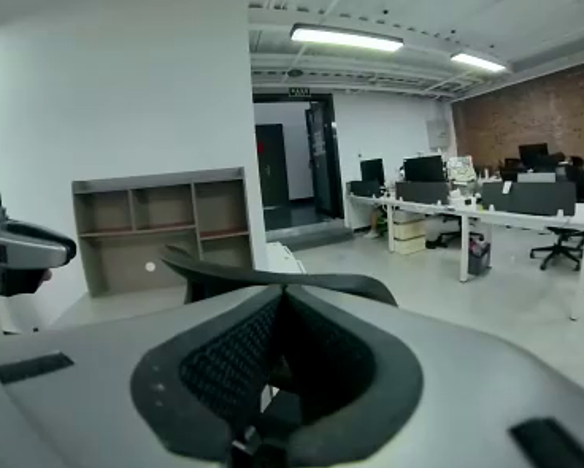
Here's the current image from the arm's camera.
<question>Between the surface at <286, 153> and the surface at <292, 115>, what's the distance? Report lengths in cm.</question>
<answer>78.7 centimetres</answer>
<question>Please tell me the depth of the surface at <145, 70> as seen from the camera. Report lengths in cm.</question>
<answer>100.5 centimetres</answer>
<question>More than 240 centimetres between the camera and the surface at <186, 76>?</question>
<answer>Nope</answer>
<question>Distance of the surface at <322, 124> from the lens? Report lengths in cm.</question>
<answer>433.6 centimetres</answer>
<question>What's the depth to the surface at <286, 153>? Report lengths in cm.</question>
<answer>447.3 centimetres</answer>
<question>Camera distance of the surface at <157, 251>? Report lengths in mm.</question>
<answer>1244 millimetres</answer>
